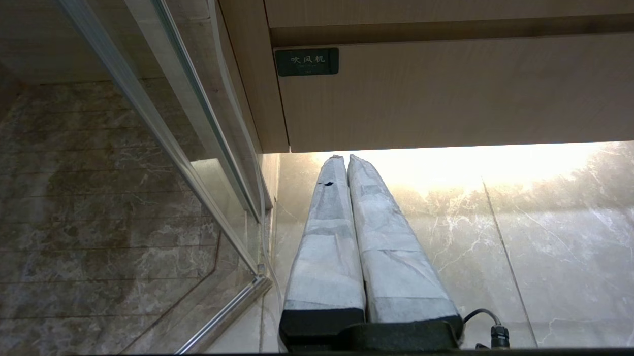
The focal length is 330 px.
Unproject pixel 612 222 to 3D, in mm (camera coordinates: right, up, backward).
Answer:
(762, -116, -844)

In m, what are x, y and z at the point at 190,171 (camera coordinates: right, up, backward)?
(-0.158, 0.008, -0.413)

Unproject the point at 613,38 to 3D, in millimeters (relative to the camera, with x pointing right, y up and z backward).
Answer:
(465, 219, -519)

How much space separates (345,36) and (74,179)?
0.861m

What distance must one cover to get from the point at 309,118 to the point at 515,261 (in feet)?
2.005

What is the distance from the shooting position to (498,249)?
32.16 inches

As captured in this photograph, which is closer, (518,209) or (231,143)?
(231,143)

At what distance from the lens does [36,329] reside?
702mm

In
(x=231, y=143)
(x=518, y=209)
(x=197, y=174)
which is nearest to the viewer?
(x=197, y=174)

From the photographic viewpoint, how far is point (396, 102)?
62.0 centimetres

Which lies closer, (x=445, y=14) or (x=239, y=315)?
(x=445, y=14)

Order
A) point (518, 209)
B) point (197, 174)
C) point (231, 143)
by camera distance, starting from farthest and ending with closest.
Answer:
point (518, 209), point (231, 143), point (197, 174)

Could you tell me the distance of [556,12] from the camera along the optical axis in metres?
0.480

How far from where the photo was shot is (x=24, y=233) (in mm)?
830

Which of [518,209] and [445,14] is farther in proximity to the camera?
[518,209]

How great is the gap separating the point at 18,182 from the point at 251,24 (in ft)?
2.931

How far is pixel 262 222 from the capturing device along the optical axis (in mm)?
820

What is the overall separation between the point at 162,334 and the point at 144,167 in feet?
1.558

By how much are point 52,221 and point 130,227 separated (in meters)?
0.213

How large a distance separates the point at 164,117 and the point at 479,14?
0.452 m

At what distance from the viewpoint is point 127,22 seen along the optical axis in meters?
0.287

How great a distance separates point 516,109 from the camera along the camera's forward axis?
0.639 meters

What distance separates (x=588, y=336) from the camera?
0.703 metres
